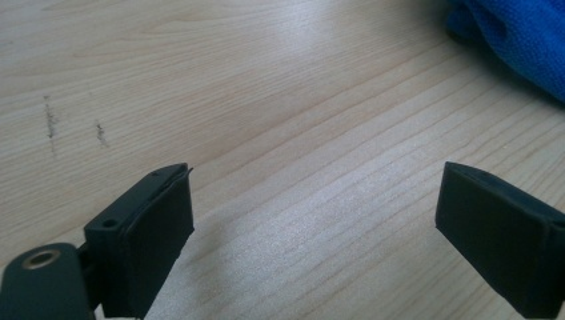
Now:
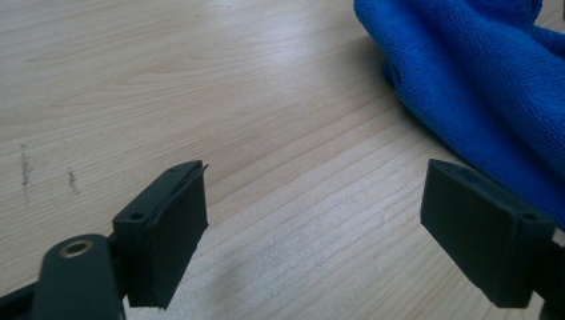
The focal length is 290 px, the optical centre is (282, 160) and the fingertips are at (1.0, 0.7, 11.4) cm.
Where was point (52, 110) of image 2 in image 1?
[74, 60]
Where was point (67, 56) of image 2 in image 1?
[86, 4]
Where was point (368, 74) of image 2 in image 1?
[421, 21]
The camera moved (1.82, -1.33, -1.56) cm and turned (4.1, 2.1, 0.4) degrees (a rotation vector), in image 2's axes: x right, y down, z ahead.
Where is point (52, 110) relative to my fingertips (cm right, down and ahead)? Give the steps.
Match in image 1: (74, 60)
Lens distortion: small
Without the rotation = (74, 60) rotated by (-4.1, -2.1, -0.4) degrees = (62, 82)
Disparity in y = 82 - 110 = -28 px
Pixels from centre = 82 - 160 = -78 px
Depth = (focal length × move down - pixels from centre × move ahead) / disparity = (290 × (-1.33) - (-78) × (-1.56)) / (-28) = (-385.7 - 121.68) / (-28) = -507.38 / (-28) = 18.1 cm
Right of the camera ≈ -14.5 cm
Down from the camera ≈ -3.2 cm
Offset = (right, down, depth) - fingertips = (-14.5, -3.2, 18.1) - (1.0, 0.7, 11.4) = (-15.5, -3.9, 6.7) cm
Between the fingers? no
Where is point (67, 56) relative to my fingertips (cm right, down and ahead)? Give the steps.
Match in image 1: (86, 4)
Lens distortion: small
Without the rotation = (86, 4) rotated by (-4.1, -2.1, -0.4) degrees = (76, 28)
Disparity in y = 28 - 56 = -28 px
Pixels from centre = 28 - 160 = -132 px
Depth = (focal length × move down - pixels from centre × move ahead) / disparity = (290 × (-1.33) - (-132) × (-1.56)) / (-28) = (-385.7 - 205.92) / (-28) = -591.62 / (-28) = 21.1 cm
Right of the camera ≈ -15.9 cm
Down from the camera ≈ -7.6 cm
Offset = (right, down, depth) - fingertips = (-15.9, -7.6, 21.1) - (1.0, 0.7, 11.4) = (-16.9, -8.3, 9.7) cm
Between the fingers? no
